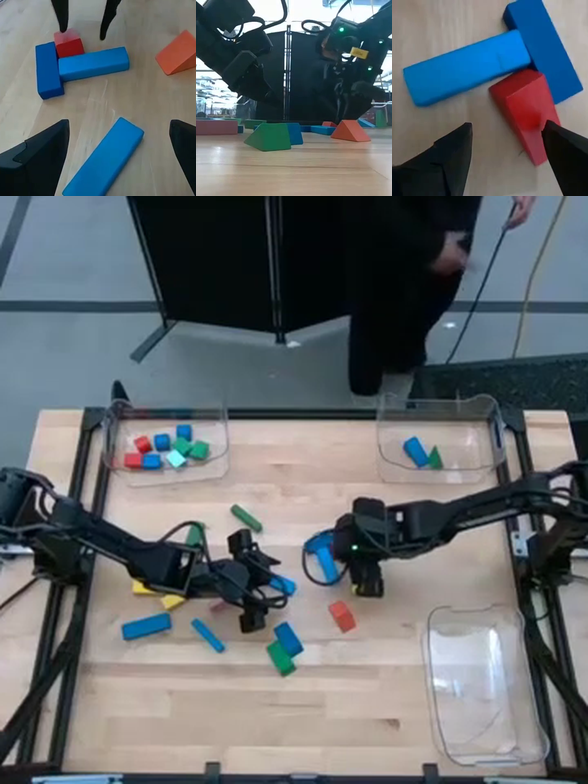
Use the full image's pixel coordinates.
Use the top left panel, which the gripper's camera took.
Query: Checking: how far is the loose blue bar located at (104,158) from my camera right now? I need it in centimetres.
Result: Close to 14 cm.
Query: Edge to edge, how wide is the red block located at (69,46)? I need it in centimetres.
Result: Probably around 3 cm.
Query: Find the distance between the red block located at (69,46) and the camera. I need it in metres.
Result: The camera is 0.20 m from the red block located at (69,46).
